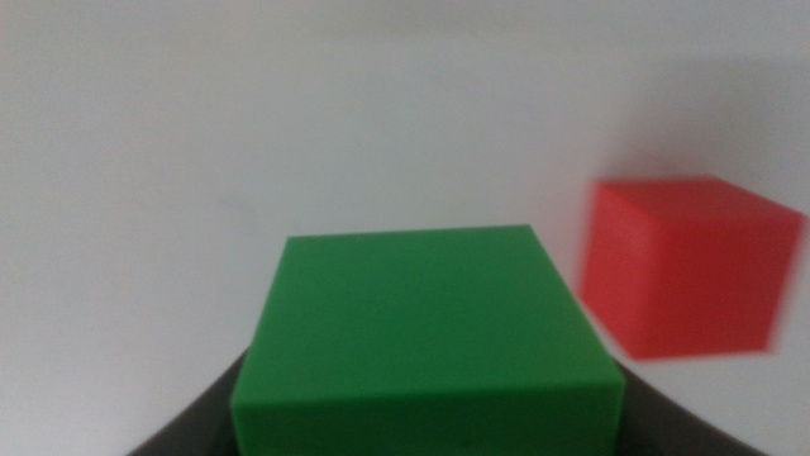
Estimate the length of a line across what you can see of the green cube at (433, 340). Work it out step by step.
True span ≈ 5.6 cm
Opposite edges: (253, 340), (598, 340)
Span in the image = 598 - 253 = 345 px
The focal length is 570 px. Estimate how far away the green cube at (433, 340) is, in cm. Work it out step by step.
Distance from the camera = focal length × true span / span in the image = 570 × 5.6 / 345 = 9.3 cm
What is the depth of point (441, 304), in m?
0.099
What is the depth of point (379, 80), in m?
0.197
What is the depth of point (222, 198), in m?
0.203
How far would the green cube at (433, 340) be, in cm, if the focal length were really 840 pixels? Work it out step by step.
Distance from the camera = focal length × true span / span in the image = 840 × 5.6 / 345 = 13.6 cm
